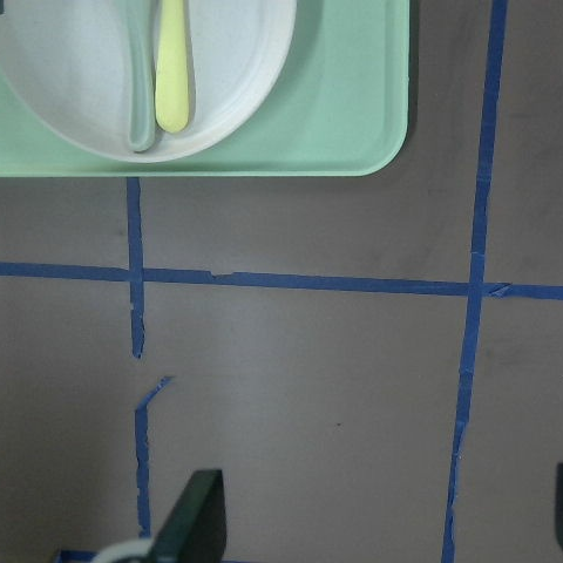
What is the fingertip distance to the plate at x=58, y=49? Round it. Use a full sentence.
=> The Euclidean distance from the gripper fingertips to the plate at x=58, y=49 is 35 cm.
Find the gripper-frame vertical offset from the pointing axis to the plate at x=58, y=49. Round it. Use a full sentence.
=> The up/down move of the end effector in its own frame that lines it up with the plate at x=58, y=49 is 19 cm up.
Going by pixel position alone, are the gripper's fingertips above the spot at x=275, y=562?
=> Yes.
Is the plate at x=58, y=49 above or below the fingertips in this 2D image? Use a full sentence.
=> The plate at x=58, y=49 appears above the fingertips in the 2D image.
